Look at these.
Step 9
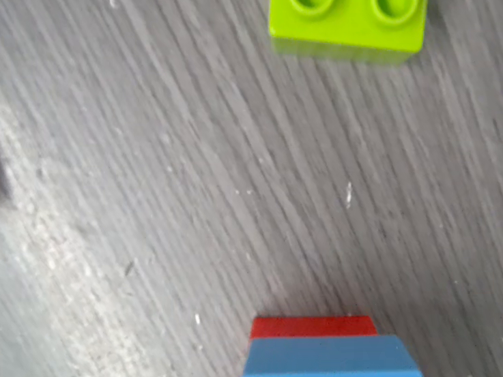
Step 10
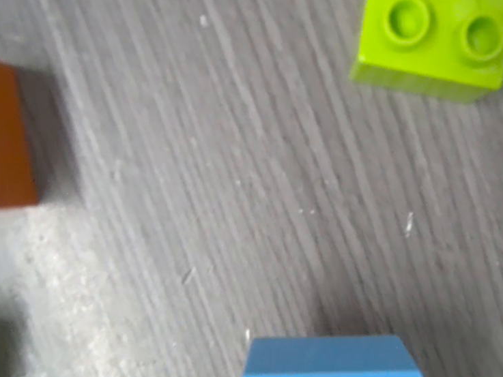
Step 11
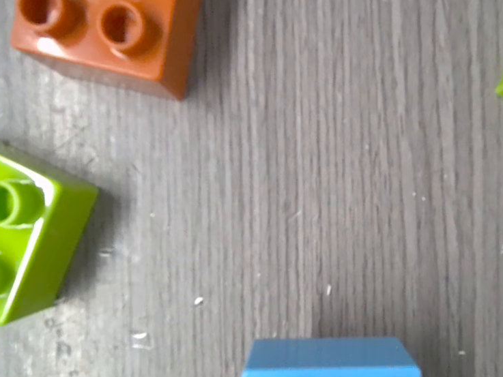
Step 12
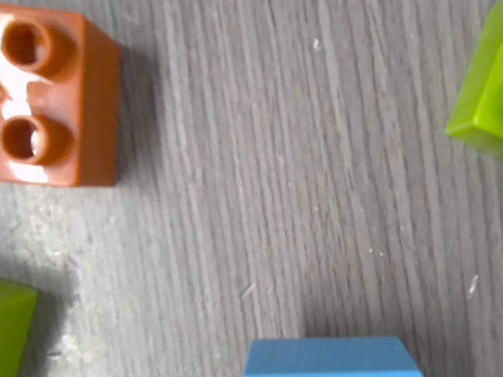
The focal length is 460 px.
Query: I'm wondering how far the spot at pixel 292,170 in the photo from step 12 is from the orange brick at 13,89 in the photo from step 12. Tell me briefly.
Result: ~57 mm
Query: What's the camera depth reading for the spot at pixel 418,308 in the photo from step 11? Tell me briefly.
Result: I'd say 113 mm.
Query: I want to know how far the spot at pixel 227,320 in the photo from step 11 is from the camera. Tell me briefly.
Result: Looks like 121 mm.
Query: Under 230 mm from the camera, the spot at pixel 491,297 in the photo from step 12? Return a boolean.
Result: True
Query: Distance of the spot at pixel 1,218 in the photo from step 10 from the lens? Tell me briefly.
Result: 126 mm or so.
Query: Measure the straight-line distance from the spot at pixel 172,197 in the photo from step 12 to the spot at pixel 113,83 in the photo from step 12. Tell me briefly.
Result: About 27 mm, straight-line.
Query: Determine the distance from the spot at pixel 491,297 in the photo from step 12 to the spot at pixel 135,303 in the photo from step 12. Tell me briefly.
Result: ~88 mm
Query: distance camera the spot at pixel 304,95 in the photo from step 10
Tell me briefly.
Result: Estimated at 115 mm.
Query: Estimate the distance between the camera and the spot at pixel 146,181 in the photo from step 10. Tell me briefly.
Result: I'd estimate 121 mm.
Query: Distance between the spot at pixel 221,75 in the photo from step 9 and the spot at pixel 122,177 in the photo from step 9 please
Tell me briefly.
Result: About 33 mm.
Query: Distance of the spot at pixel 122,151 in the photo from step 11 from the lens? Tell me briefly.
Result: It's roughly 127 mm from the lens.
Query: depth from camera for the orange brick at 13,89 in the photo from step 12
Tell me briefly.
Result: The depth is 99 mm.
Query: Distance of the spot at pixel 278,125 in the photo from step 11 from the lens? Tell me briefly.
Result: About 121 mm from the camera.
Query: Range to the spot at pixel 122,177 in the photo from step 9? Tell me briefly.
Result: It's about 121 mm away.
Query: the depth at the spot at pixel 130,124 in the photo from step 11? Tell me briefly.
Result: 127 mm from the camera.
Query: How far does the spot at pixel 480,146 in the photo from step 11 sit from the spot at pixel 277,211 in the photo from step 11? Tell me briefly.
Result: Around 56 mm.
